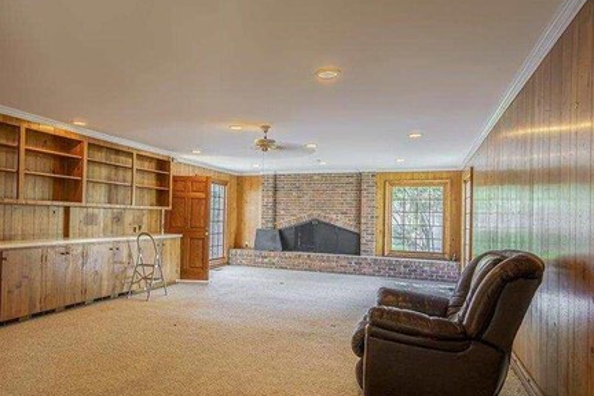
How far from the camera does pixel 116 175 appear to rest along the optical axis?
626cm

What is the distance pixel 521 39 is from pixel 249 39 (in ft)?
5.67

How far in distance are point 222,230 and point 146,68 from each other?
705 cm

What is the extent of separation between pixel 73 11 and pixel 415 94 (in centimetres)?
290

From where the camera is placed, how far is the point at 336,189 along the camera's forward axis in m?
9.84

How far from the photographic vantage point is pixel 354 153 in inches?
288

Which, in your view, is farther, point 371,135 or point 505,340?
point 371,135

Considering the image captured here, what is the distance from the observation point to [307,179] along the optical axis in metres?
10.1

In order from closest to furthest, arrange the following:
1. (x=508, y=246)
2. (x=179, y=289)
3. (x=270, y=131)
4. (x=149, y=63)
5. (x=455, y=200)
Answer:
(x=149, y=63)
(x=508, y=246)
(x=270, y=131)
(x=179, y=289)
(x=455, y=200)

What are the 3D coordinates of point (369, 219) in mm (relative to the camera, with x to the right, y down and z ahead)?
(1588, 494, 9497)

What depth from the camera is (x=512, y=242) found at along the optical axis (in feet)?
12.5

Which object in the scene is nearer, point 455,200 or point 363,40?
point 363,40

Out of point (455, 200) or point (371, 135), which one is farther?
point (455, 200)

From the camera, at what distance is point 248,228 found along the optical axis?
34.1 feet

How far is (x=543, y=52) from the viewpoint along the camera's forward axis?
2925 mm

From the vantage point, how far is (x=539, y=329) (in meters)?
2.93

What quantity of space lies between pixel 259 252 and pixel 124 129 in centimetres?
512

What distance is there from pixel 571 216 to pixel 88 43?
312cm

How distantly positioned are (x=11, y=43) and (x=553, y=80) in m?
3.57

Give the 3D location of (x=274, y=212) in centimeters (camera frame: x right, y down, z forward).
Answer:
(-62, 37, 1016)

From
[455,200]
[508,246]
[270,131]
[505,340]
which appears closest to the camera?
[505,340]

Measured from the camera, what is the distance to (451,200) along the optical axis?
29.9 ft

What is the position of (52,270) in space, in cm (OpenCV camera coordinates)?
(-296, 87, 448)
